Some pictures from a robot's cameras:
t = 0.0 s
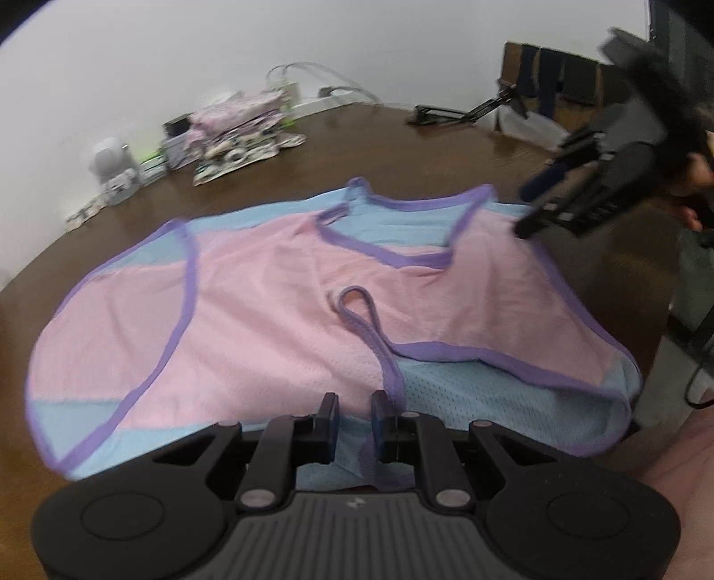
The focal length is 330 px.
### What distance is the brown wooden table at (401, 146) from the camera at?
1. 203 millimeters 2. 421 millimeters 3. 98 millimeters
2.

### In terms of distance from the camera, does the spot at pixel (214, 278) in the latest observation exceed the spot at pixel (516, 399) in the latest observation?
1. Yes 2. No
1.

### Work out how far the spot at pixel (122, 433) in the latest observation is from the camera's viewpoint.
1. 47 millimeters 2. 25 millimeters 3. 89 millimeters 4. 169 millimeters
4.

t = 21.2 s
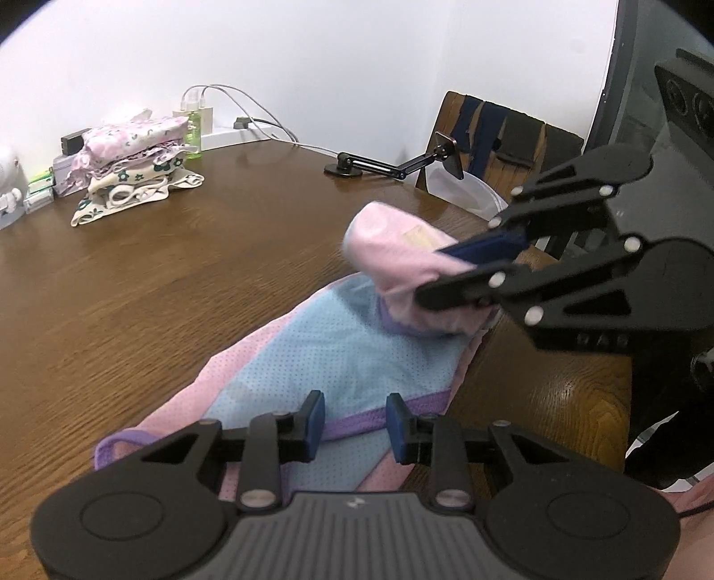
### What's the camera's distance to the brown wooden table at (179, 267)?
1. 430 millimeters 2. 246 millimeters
2.

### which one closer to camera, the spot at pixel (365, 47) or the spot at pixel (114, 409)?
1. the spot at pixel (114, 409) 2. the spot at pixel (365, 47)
1.

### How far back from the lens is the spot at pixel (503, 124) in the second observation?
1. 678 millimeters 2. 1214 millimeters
1.

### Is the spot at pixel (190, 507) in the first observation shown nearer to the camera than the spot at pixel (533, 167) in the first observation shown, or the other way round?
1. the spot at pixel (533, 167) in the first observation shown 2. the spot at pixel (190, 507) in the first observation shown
2.

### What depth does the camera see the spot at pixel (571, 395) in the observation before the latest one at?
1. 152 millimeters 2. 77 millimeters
1.

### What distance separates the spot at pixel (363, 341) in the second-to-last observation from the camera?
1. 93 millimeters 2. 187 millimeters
2.

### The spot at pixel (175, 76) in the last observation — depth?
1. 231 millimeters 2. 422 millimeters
2.

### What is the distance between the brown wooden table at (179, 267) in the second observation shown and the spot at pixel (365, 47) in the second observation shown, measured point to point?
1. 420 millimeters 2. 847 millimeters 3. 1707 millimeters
2.

